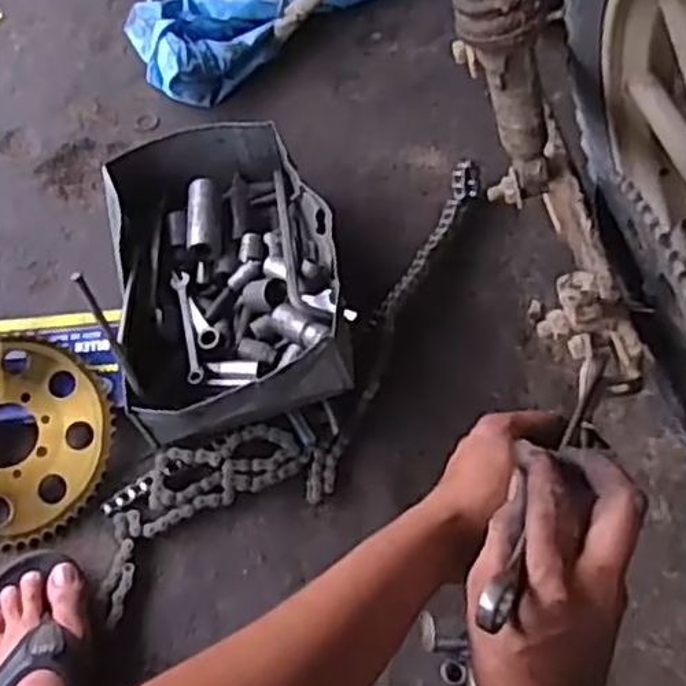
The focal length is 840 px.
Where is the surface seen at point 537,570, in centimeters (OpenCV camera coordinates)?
(9.6, 11.4, 44.7)

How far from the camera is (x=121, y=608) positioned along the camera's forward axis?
0.731 m

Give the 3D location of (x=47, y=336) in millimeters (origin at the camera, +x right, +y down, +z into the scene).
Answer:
(-301, -6, 829)

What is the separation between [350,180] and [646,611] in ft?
1.764

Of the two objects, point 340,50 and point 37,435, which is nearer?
point 37,435

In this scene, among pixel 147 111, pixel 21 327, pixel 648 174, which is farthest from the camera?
pixel 147 111

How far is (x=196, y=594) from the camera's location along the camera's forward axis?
0.749m

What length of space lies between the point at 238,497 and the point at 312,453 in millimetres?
81

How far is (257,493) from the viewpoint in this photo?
798mm

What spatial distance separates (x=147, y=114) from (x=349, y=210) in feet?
0.962

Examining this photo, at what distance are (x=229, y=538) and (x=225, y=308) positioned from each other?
0.233 meters

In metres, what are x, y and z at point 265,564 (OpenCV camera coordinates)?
(-0.072, 0.198, 0.765)

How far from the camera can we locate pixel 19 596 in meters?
0.708

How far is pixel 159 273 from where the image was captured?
2.857 feet

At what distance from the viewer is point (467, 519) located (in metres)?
0.523

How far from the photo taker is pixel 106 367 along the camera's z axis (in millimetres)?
816

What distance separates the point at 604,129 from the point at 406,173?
0.936 ft

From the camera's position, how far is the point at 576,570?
45.4 cm

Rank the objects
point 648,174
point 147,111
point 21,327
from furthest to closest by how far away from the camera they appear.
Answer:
1. point 147,111
2. point 21,327
3. point 648,174

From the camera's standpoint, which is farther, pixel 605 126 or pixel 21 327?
pixel 21 327

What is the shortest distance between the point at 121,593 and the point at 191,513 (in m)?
0.091

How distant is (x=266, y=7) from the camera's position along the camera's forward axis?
42.22 inches
